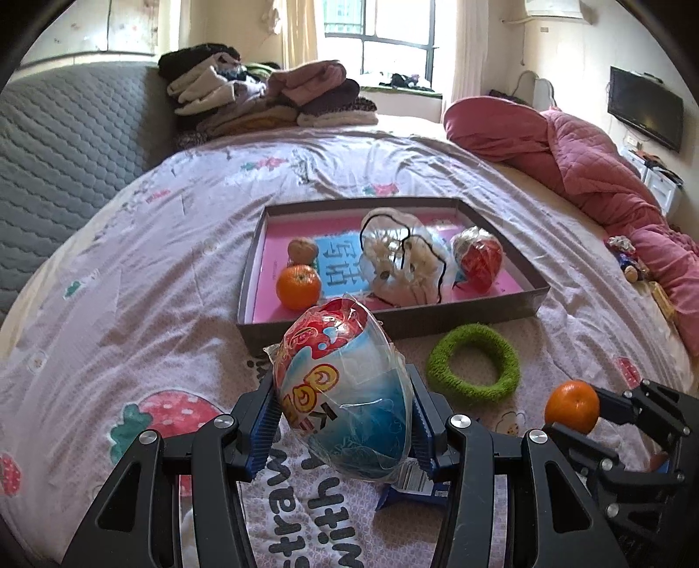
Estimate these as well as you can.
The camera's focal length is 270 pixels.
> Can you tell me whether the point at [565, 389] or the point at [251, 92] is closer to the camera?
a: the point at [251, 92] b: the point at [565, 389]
b: the point at [565, 389]
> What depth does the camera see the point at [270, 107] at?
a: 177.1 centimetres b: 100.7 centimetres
b: 100.7 centimetres
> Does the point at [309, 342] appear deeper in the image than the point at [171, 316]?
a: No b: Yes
a: No
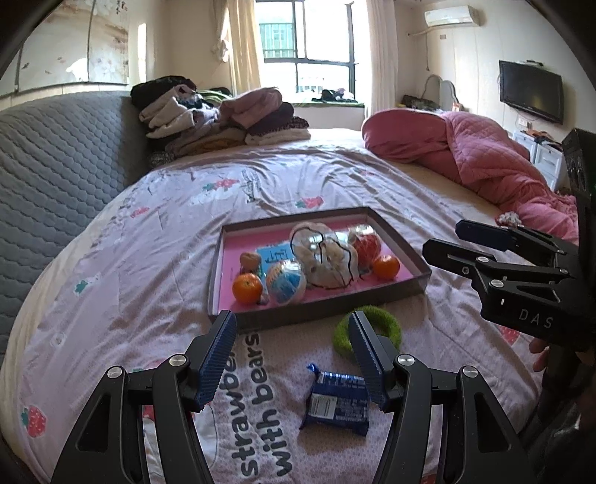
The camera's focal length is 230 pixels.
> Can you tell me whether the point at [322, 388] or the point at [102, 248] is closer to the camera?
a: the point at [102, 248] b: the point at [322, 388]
b: the point at [322, 388]
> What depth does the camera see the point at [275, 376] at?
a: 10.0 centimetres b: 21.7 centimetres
b: 21.7 centimetres
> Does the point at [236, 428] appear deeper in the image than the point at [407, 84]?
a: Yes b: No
b: No
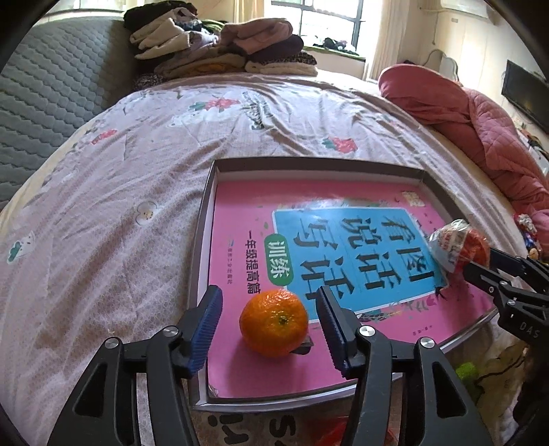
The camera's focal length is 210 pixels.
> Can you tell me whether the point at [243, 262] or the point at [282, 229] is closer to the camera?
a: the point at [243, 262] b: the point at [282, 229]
a: the point at [243, 262]
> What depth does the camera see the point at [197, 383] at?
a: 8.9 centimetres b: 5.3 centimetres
a: 8.9 centimetres
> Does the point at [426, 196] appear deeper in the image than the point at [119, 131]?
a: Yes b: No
b: No
